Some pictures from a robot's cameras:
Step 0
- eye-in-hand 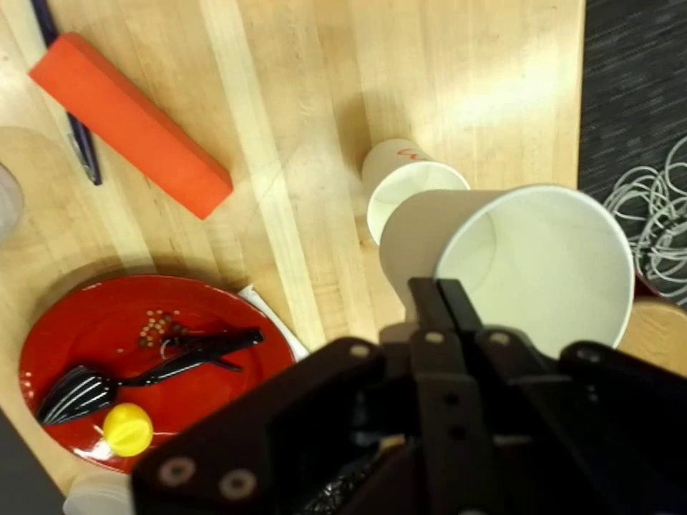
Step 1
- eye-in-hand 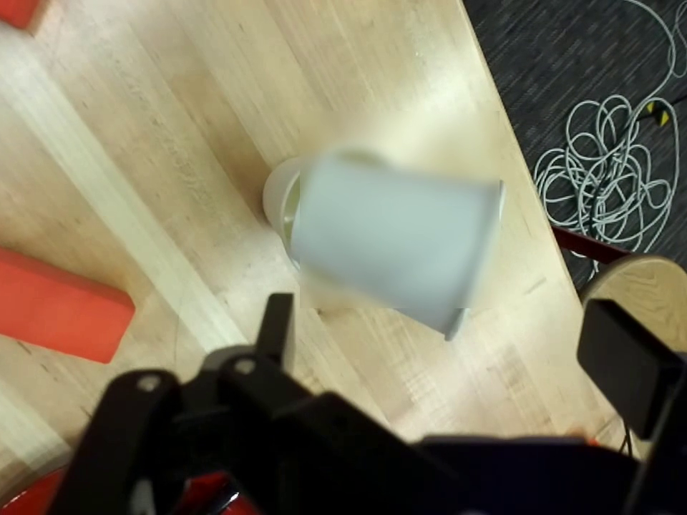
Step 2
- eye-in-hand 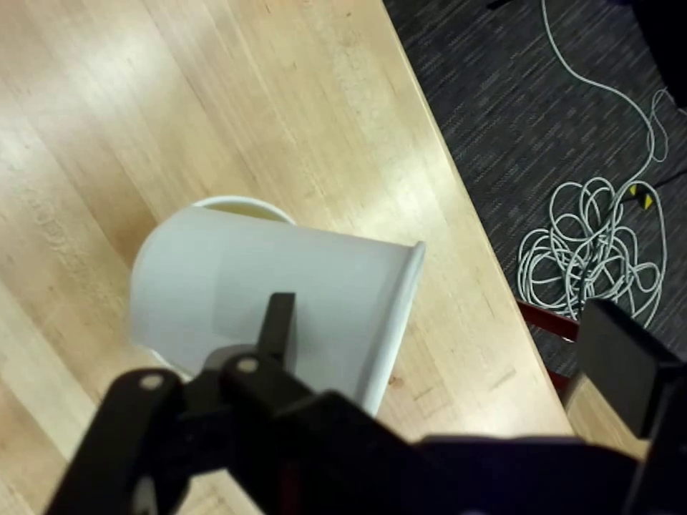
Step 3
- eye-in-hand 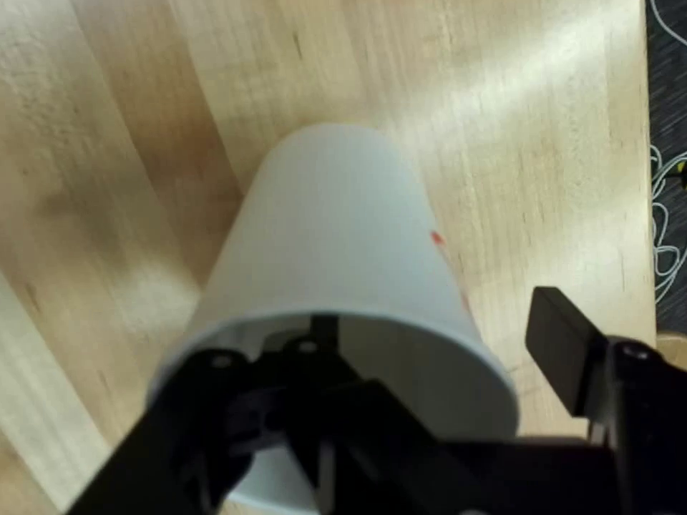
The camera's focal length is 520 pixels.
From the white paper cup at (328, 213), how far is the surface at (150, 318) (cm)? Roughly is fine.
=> Roughly 9 cm.
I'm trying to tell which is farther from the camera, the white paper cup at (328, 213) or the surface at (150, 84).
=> Farther: the surface at (150, 84)
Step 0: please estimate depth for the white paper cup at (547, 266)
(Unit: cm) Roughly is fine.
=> Roughly 22 cm from the viewpoint.
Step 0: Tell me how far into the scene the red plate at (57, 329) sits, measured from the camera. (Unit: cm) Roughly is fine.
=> It's about 46 cm away.
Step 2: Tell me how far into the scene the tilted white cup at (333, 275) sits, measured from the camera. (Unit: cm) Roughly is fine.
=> It's 16 cm away.
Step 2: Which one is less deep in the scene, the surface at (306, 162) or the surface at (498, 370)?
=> That's the surface at (306, 162).
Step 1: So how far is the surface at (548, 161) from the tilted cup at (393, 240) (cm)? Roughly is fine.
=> Around 163 cm, point to point.
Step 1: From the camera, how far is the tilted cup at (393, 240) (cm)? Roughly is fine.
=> Roughly 24 cm from the viewpoint.
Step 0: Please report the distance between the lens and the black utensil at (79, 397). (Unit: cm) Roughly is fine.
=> That's 50 cm.
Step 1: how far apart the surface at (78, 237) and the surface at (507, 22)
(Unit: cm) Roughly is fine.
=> Around 153 cm, point to point.
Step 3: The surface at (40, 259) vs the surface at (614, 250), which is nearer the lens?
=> The surface at (40, 259) is closer.
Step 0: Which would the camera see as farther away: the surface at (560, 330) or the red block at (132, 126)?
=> It would be the red block at (132, 126).
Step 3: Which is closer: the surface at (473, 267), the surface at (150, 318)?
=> That's the surface at (150, 318).
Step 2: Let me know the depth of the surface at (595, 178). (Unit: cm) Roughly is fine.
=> The depth is 174 cm.
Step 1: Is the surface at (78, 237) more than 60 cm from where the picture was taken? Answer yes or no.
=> No.
